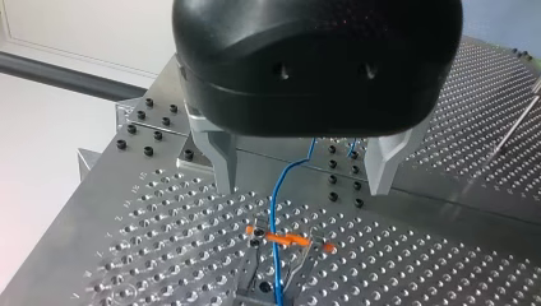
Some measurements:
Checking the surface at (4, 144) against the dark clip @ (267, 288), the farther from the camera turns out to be the surface at (4, 144).
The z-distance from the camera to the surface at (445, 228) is 45cm.
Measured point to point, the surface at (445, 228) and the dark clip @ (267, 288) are 32cm apart.
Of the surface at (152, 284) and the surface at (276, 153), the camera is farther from the surface at (276, 153).
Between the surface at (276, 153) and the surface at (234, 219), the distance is 12cm.
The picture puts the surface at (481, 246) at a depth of 44cm.
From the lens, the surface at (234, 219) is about 38cm away.
